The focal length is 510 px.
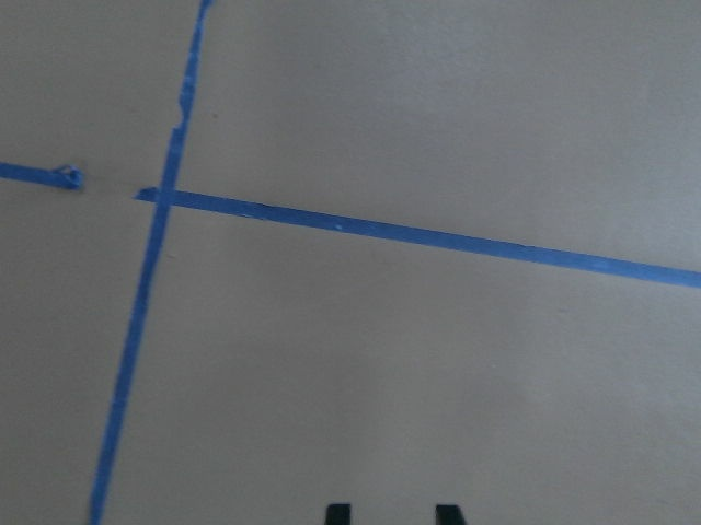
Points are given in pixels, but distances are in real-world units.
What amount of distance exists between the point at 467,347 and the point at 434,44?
0.196 meters

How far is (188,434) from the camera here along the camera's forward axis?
0.311 m

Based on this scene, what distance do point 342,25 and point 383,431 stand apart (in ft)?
0.853

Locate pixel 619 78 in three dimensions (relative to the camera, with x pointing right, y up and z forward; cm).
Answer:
(17.3, 11.8, 32.7)

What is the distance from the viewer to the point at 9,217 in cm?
32.0

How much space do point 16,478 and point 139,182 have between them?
0.197m

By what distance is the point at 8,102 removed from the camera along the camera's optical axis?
0.326 meters

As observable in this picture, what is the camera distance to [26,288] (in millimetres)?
317

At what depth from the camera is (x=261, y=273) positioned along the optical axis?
0.318 meters

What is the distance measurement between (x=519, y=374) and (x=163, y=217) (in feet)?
0.800

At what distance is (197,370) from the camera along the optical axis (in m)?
0.314

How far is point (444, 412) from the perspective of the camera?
31.2 cm

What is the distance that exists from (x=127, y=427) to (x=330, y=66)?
0.260 metres

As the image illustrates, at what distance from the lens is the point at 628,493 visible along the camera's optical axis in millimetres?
308

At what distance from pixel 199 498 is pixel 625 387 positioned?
270mm

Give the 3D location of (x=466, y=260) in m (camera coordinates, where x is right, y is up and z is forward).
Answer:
(0.072, 0.000, 0.318)

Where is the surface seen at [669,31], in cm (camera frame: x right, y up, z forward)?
(20.7, 15.0, 32.9)

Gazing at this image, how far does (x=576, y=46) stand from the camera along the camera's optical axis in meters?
0.328
